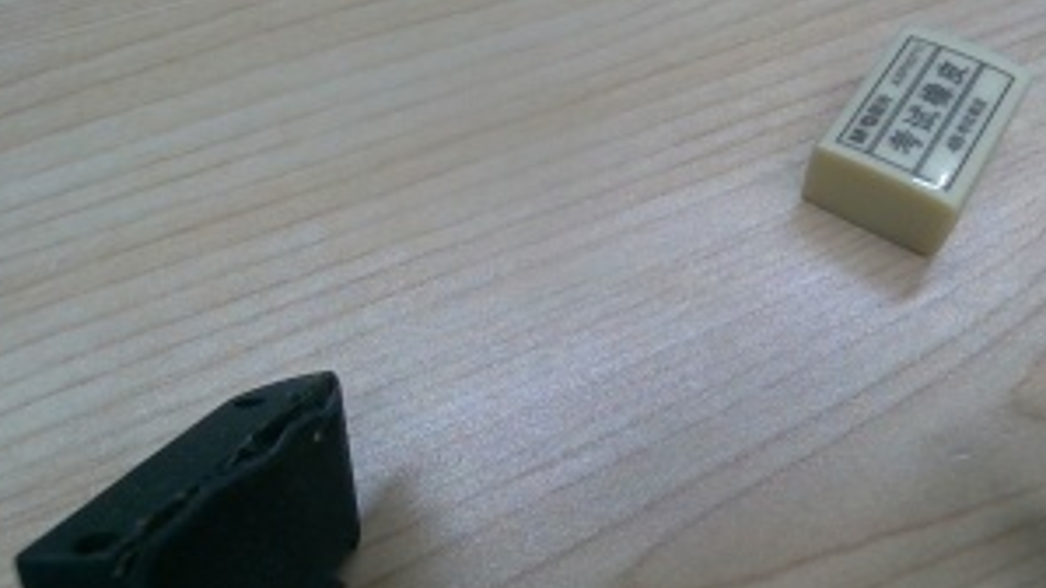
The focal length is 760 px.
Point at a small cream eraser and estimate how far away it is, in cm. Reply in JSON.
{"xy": [904, 152], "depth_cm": 11.1}
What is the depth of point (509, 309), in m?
0.114
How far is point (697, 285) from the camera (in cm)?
11.6
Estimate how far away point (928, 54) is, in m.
0.120
